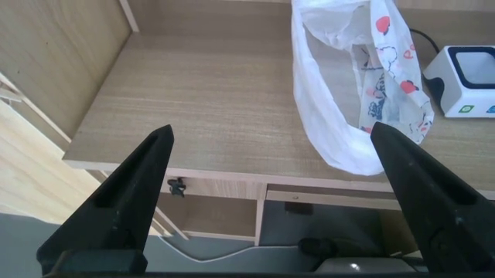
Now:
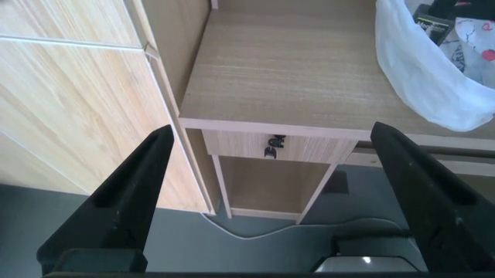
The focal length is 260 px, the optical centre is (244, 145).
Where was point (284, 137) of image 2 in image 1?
[182, 178]
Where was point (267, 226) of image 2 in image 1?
[226, 248]
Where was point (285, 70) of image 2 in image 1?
[191, 102]
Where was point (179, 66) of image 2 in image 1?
[72, 100]
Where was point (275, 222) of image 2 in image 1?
[234, 243]
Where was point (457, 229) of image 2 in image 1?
on the gripper
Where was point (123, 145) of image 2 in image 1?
[37, 177]
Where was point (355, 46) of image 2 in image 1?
[276, 73]
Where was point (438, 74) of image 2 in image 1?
[328, 117]
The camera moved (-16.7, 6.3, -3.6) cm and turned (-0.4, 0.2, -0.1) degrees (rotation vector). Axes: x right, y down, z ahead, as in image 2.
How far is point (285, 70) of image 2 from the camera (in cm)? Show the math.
In image 1: (191, 102)
Lens distortion: small
With the camera's turn undone = (191, 102) rotated by (0.4, -0.2, 0.1) degrees = (190, 100)
Parallax in x = 190 - 285 = -95 px
Pixels from centre = 190 - 244 = -54 px
Depth = (focal length * move right - pixels from centre * move ahead) / parallax = (260 * (-16.7) - (-54) * (-3.6)) / (-95) = (-4342 - 194.4) / (-95) = -4536.4 / (-95) = 47.8 cm
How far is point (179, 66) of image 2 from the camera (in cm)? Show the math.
In image 1: (72, 100)
Lens distortion: small
With the camera's turn undone = (72, 100) rotated by (0.4, -0.2, 0.1) degrees = (71, 98)
Parallax in x = 71 - 179 = -108 px
Pixels from centre = 71 - 244 = -173 px
Depth = (focal length * move right - pixels from centre * move ahead) / parallax = (260 * (-16.7) - (-173) * (-3.6)) / (-108) = (-4342 - 622.8) / (-108) = -4964.8 / (-108) = 46.0 cm
